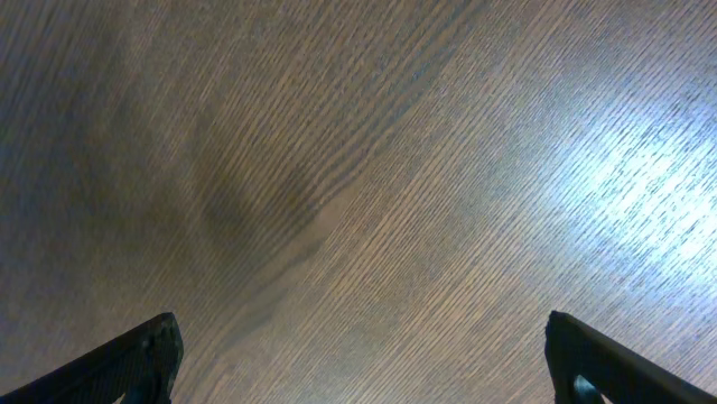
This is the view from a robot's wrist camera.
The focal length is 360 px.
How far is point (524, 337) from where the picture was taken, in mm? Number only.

207

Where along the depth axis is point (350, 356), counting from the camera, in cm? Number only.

21.9

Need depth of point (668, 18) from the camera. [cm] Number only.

16.8

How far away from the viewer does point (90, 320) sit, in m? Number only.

0.229

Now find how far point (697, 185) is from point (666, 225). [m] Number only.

0.024

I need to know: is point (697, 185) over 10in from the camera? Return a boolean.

False

